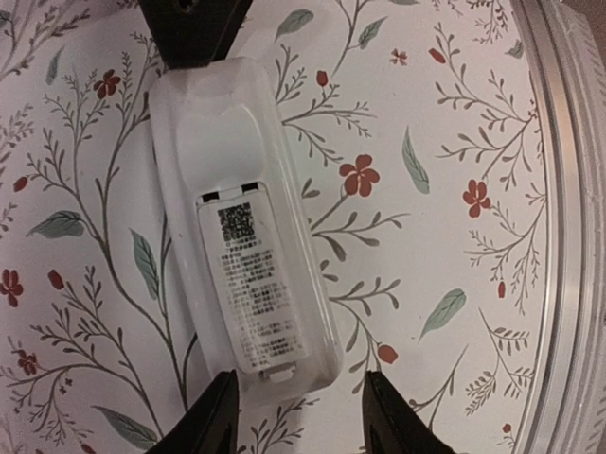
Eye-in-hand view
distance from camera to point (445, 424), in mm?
130

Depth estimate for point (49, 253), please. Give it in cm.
11.1

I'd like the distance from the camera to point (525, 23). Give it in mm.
170

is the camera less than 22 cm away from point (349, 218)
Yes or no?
Yes

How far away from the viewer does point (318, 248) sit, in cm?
12.9

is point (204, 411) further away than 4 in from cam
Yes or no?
No

